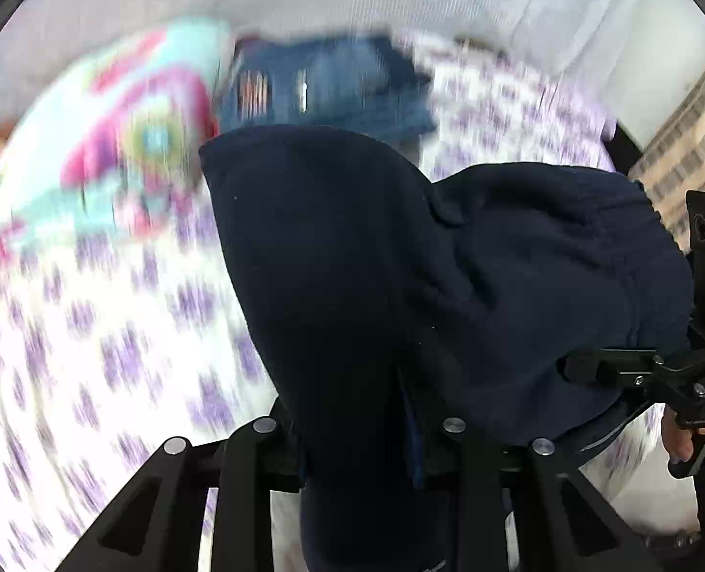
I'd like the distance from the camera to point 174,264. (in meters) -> roughly 0.296 m
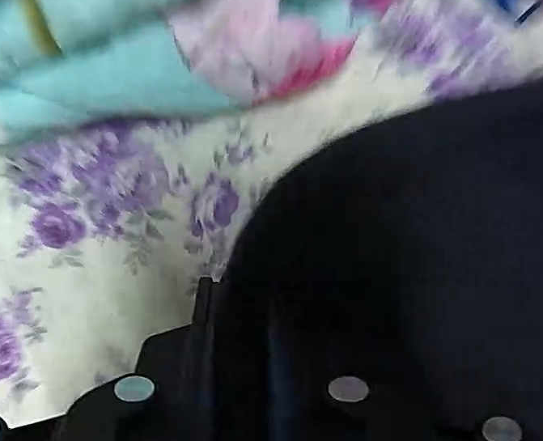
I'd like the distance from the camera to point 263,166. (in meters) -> roughly 0.195 m
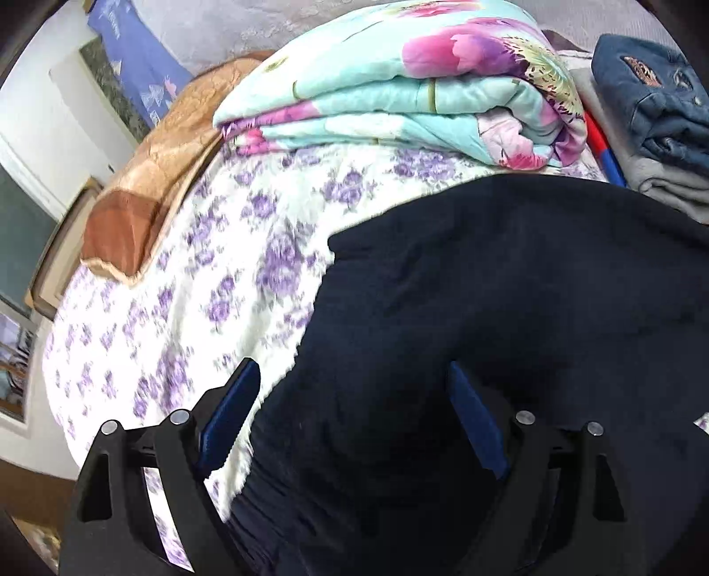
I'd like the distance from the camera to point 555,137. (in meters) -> roughly 0.155 m
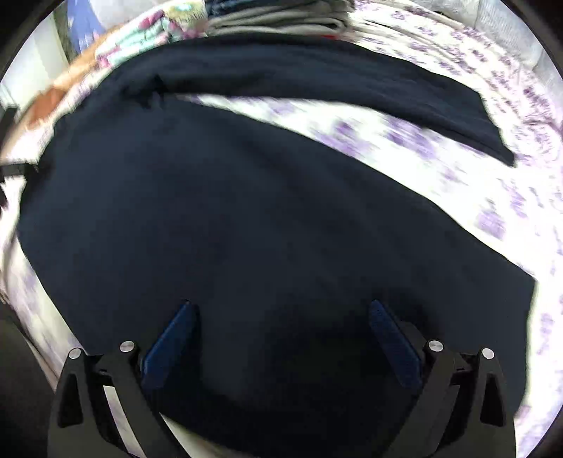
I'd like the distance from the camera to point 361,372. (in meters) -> roughly 0.104 m
